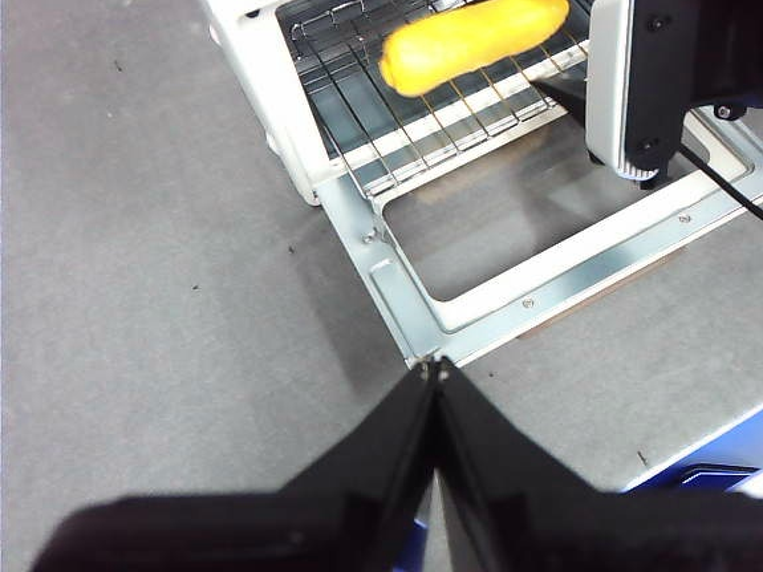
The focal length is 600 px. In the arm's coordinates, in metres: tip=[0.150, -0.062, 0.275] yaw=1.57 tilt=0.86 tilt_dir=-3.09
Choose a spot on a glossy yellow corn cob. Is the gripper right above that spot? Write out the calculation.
Glossy yellow corn cob: at (455, 41)
Where the gripper would land: (470, 523)
Error right in the image ≈ 0.004 m
Error up in the image ≈ 0.264 m
Image right, in the arm's axes = (cos(yaw), sin(yaw)) = (cos(1.57), sin(1.57)) = (0.001, 1.000)
Image up, in the arm's axes = (-sin(yaw), cos(yaw)) = (-1.000, 0.001)
Move = error right * image right + error up * image up = 0.004 * (0.001, 1.000) + 0.264 * (-1.000, 0.001) = (-0.264, 0.004) m
Goal = tip + move = (0.150, -0.062) + (-0.264, 0.004) = (-0.114, -0.058) m
Distance to move = sqrt((-0.264)^2 + 0.004^2) = 0.264 m
Lined up (within 0.02 m)? 0.264 >= 0.02, so no
